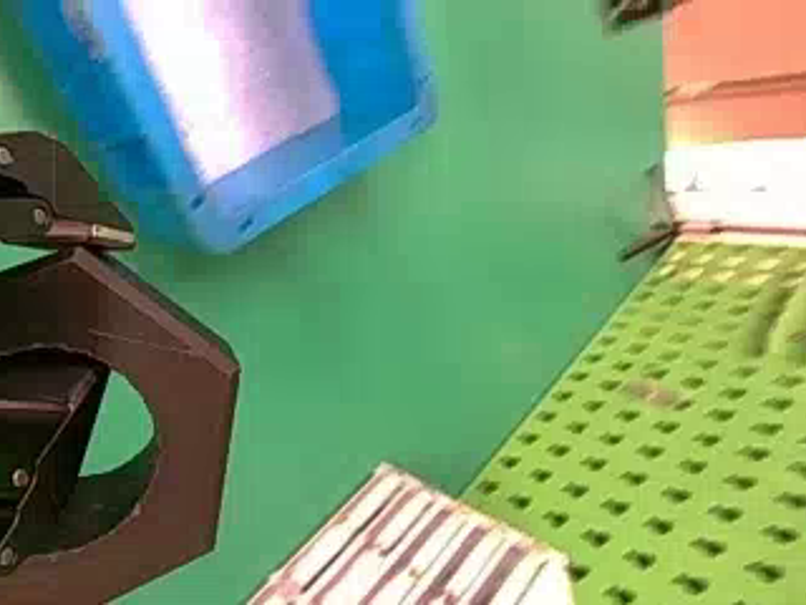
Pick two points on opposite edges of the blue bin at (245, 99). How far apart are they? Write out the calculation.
Real size: about 25.1 cm
Opposite edges: (81, 126), (426, 126)
Size in the image = 426 - 81 = 345 px
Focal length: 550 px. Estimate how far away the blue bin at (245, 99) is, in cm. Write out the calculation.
Distance = focal length * real size / size in the image = 550 * 25.1 / 345 = 40.0 cm
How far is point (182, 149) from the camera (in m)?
0.310
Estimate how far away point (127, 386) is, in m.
0.416
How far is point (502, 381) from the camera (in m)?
0.763
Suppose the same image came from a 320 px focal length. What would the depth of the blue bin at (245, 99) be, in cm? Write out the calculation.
Distance = focal length * real size / size in the image = 320 * 25.1 / 345 = 23.3 cm
